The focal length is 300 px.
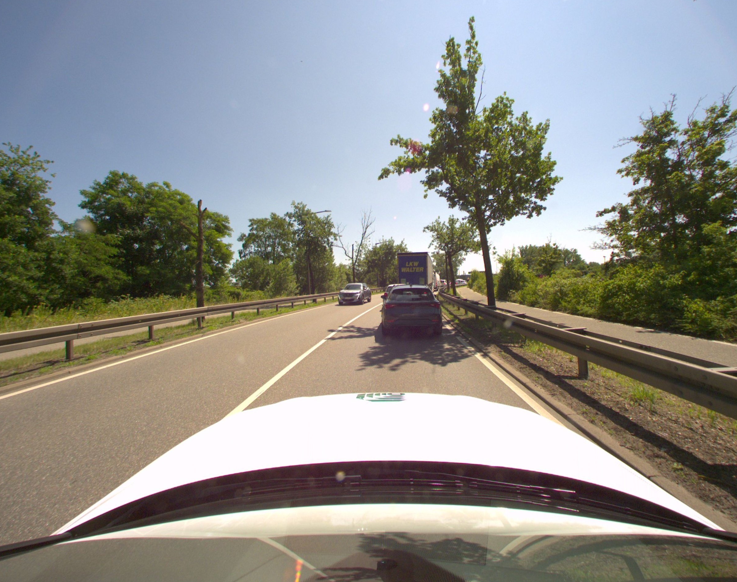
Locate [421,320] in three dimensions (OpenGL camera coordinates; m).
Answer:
(1.40, -0.76, -7.80)

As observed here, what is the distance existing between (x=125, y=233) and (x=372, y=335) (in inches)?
985

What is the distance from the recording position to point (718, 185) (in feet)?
27.9

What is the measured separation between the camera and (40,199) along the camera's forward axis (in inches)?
673

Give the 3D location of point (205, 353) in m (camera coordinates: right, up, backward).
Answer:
(-3.57, -1.35, -6.74)

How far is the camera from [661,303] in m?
7.10

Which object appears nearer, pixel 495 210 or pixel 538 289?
pixel 495 210

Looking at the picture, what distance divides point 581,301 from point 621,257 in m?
8.45

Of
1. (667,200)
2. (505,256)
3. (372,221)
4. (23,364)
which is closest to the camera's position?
(23,364)

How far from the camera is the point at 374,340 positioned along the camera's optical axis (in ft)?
25.8

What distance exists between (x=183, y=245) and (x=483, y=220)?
85.3 feet

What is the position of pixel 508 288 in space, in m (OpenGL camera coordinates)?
(8.89, 0.20, -18.62)

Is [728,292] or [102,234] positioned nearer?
[728,292]

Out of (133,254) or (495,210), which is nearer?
(495,210)

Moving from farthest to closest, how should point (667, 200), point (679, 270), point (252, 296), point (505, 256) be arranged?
point (252, 296) > point (505, 256) > point (667, 200) > point (679, 270)

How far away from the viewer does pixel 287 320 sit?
12.4m

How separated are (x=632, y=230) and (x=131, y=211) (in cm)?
3203

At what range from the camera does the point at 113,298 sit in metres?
21.4

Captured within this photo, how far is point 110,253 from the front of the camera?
21122 mm

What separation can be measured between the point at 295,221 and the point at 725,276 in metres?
22.3

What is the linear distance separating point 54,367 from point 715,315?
1271 centimetres

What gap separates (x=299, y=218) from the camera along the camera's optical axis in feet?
77.3

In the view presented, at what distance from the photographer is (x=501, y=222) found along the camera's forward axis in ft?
37.8
